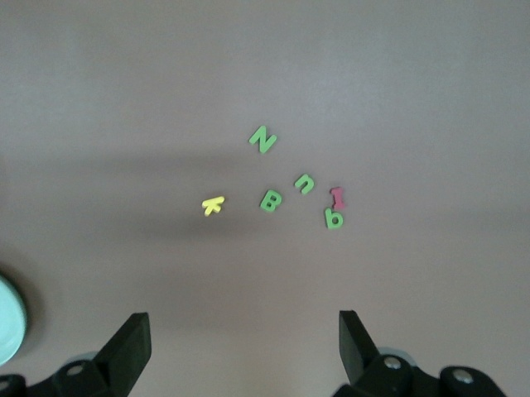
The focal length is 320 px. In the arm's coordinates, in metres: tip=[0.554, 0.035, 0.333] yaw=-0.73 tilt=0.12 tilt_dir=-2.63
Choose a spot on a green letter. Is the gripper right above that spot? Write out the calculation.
Green letter: pixel (271, 200)
Going straight down, the gripper lands at: (265, 189)
Error right in the image ≈ 0.008 m
Error up in the image ≈ -0.015 m
Image right, in the arm's axes = (cos(yaw), sin(yaw)) = (cos(-0.73), sin(-0.73)) = (0.745, -0.667)
Image up, in the arm's axes = (-sin(yaw), cos(yaw)) = (0.667, 0.745)
Move = error right * image right + error up * image up = 0.008 * (0.745, -0.667) + (-0.015) * (0.667, 0.745) = (-0.004, -0.017) m
Goal = tip + move = (0.554, 0.035) + (-0.004, -0.017) = (0.550, 0.018) m
Length of the move = sqrt((-0.004)^2 + (-0.017)^2) = 0.017 m
Lined up (within 0.02 m)? 0.017 < 0.02, so yes
